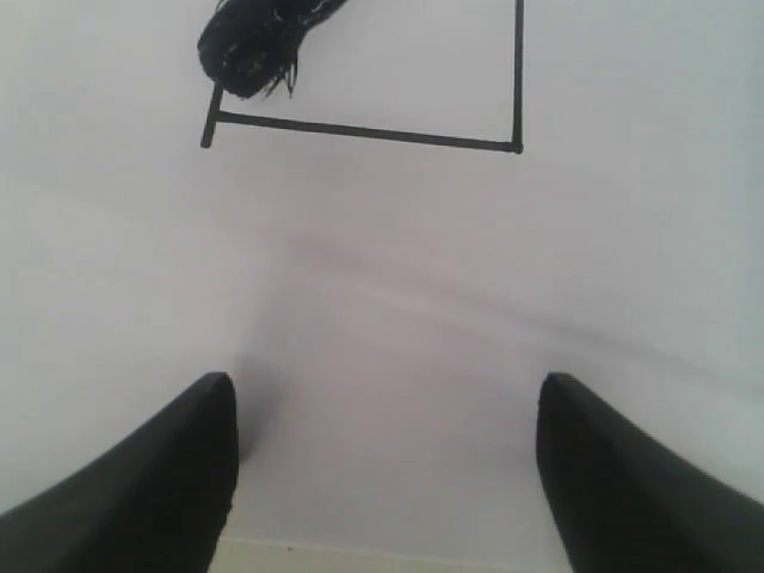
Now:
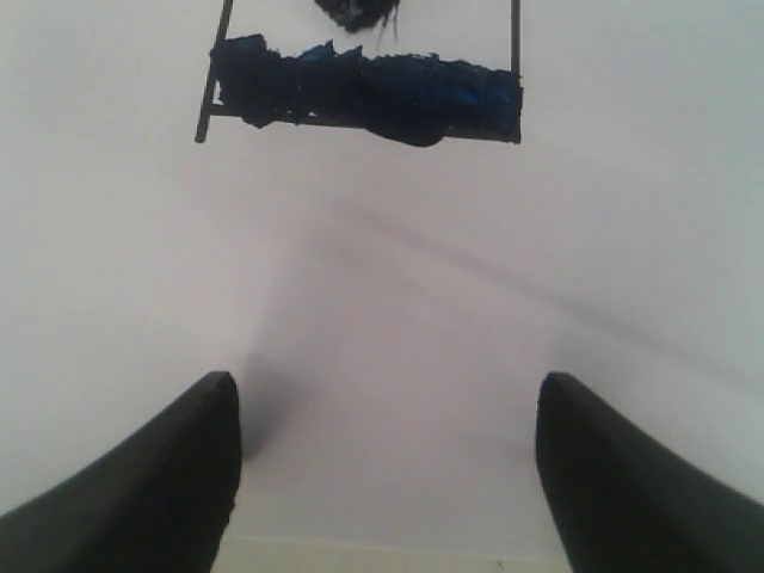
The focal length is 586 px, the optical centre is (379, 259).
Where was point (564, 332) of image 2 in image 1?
[459, 331]
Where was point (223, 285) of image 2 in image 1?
[120, 335]
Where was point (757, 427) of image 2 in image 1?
[650, 396]
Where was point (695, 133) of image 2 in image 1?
[563, 124]
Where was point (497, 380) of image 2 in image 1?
[400, 387]
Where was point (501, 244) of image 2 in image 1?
[392, 255]
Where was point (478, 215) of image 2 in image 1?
[366, 230]
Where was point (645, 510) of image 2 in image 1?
on the gripper
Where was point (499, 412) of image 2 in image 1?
[405, 419]
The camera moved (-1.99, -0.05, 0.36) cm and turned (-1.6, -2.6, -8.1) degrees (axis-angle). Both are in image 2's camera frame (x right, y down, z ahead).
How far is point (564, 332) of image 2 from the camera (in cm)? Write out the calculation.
Same point in image 1: (459, 331)
Lens distortion: small
With the camera's turn undone = (459, 331) rotated by (1.6, 2.6, 8.1) degrees = (476, 327)
Disparity in x = 476 - 564 = -88 px
Pixels from centre = 476 - 379 = 97 px
Depth = (focal length × move right - pixels from centre × move ahead) / disparity = (586 × (-1.99) - 97 × 0.36) / (-88) = (-1166.14 - 34.92) / (-88) = -1201.06 / (-88) = 13.6 cm
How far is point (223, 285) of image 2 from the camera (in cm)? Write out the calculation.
Same point in image 1: (120, 335)
Lens distortion: small
With the camera's turn undone = (120, 335) rotated by (1.6, 2.6, 8.1) degrees = (145, 283)
Disparity in x = 145 - 223 = -78 px
Pixels from centre = 145 - 379 = -234 px
Depth = (focal length × move right - pixels from centre × move ahead) / disparity = (586 × (-1.99) - (-234) × 0.36) / (-78) = (-1166.14 - (-84.24)) / (-78) = -1081.9 / (-78) = 13.9 cm
